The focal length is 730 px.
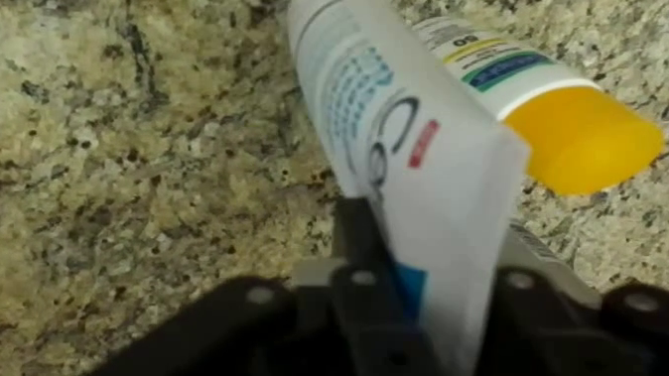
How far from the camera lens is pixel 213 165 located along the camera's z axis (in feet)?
0.98

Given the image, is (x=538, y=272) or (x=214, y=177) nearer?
(x=538, y=272)

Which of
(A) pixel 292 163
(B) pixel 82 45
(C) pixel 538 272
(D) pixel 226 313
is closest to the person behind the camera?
(D) pixel 226 313

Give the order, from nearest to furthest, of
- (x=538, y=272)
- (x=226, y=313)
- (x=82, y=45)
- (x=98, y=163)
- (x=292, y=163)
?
(x=226, y=313), (x=538, y=272), (x=82, y=45), (x=98, y=163), (x=292, y=163)

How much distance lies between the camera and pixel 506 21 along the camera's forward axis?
0.31 m

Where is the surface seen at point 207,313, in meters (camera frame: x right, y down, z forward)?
(-0.020, 0.020, 0.115)

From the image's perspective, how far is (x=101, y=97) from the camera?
0.885 ft

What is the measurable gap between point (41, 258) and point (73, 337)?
4.4cm

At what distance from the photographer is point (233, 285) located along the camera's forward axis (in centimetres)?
12.2

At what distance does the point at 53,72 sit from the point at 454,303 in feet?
0.63

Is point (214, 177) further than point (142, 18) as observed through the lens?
Yes

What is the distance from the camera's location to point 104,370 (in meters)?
0.10

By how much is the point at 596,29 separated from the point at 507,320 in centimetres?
24.1

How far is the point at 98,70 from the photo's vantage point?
0.868ft

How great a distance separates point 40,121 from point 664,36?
272mm

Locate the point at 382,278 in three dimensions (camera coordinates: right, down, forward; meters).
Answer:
(0.008, 0.016, 0.130)

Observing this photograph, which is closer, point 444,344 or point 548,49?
point 444,344

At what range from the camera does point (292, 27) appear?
239 mm

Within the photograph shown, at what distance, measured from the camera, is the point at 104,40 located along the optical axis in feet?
0.85

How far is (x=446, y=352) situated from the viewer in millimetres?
128

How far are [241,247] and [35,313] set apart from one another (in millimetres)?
93

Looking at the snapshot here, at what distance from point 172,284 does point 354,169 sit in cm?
17.9

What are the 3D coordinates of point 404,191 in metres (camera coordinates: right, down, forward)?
(0.013, 0.001, 0.135)
